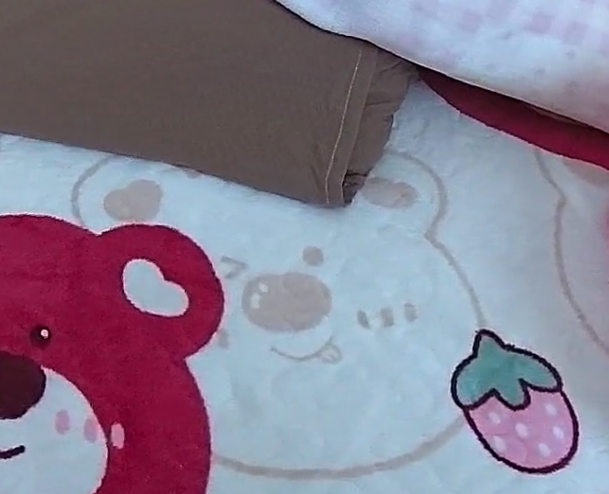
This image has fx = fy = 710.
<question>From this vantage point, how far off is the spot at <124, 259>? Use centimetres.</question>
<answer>38.9 centimeters.</answer>
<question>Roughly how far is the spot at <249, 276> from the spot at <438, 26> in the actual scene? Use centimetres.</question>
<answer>17.2 centimeters.</answer>
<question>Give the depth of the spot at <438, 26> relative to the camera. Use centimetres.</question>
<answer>36.9 centimeters.</answer>
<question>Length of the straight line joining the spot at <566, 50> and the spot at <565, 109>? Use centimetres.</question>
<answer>5.0 centimeters.</answer>
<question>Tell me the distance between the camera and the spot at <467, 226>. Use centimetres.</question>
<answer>40.7 centimeters.</answer>
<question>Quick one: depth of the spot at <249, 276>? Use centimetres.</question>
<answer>38.8 centimeters.</answer>
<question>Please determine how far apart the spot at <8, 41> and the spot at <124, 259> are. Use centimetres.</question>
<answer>16.0 centimeters.</answer>
